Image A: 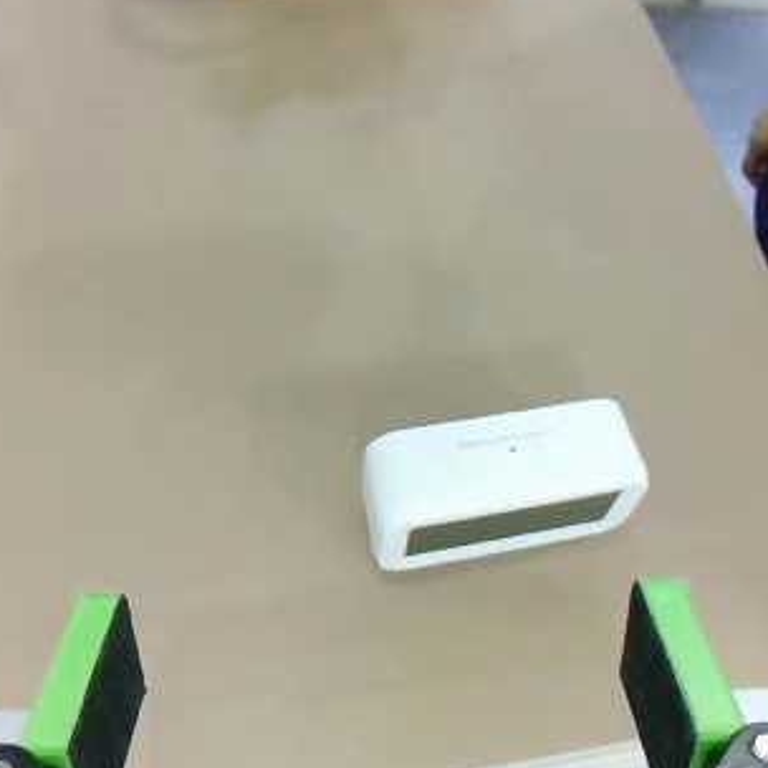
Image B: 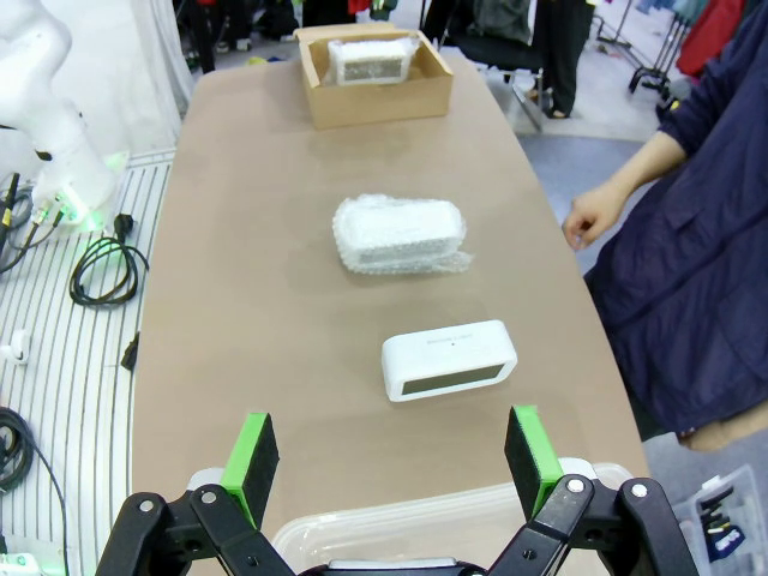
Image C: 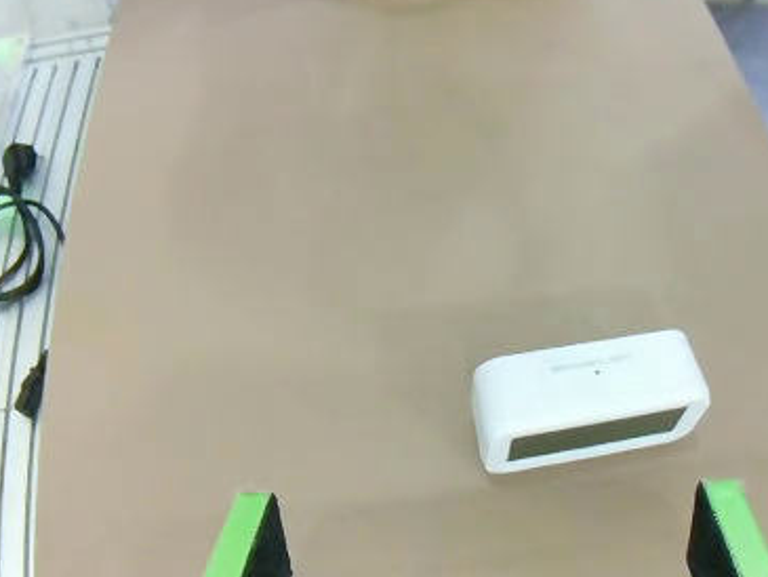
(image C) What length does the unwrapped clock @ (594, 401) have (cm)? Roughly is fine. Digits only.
14
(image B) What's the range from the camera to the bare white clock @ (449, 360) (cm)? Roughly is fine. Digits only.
42
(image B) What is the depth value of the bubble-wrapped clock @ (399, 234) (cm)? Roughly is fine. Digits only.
50
